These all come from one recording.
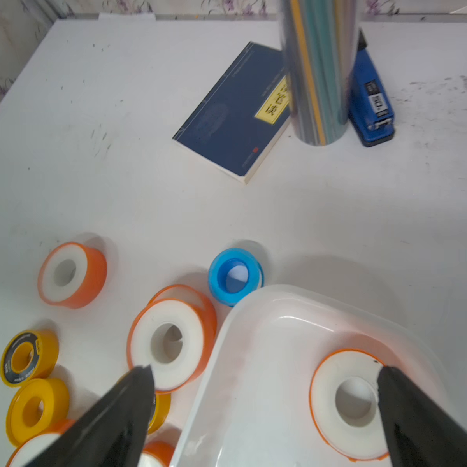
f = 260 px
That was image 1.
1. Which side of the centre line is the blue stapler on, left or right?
right
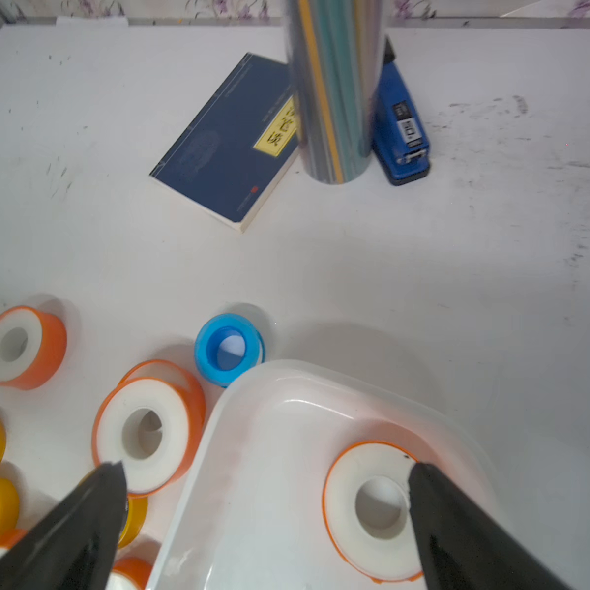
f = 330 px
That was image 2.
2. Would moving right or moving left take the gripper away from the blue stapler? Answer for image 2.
left
